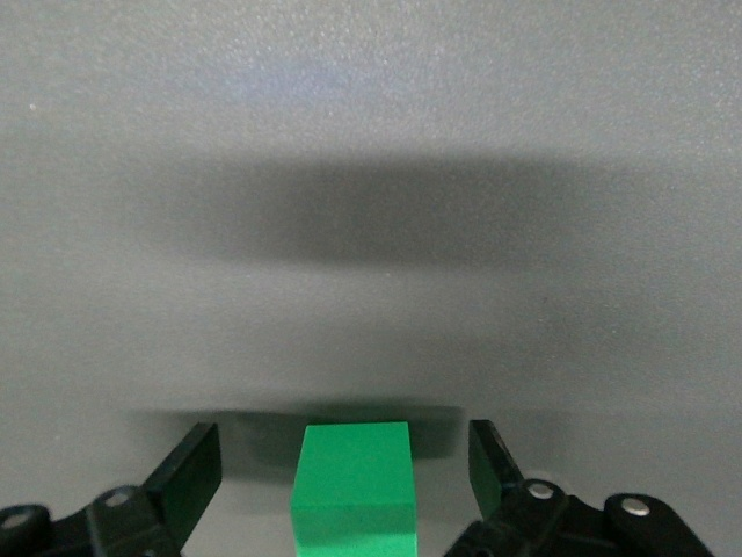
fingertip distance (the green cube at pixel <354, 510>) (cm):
4.2
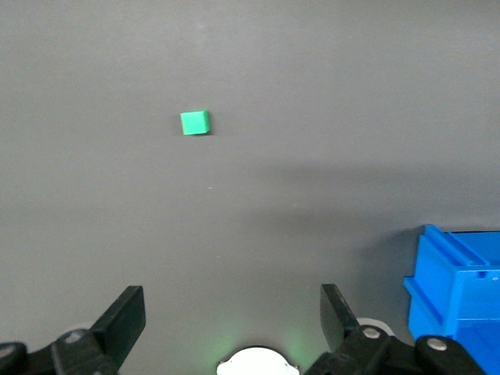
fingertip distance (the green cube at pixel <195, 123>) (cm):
37.7
